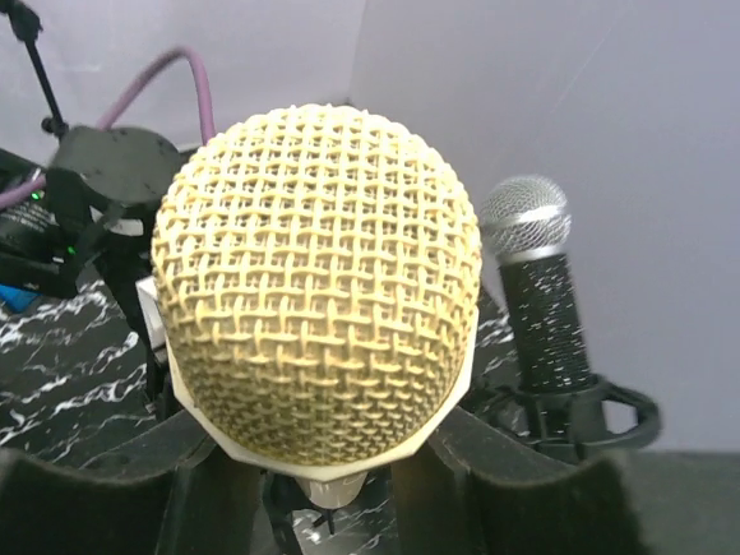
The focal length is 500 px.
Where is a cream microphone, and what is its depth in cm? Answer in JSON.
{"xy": [315, 251], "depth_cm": 6.7}
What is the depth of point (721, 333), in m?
0.519
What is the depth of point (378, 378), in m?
0.067
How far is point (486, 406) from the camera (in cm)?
33.2
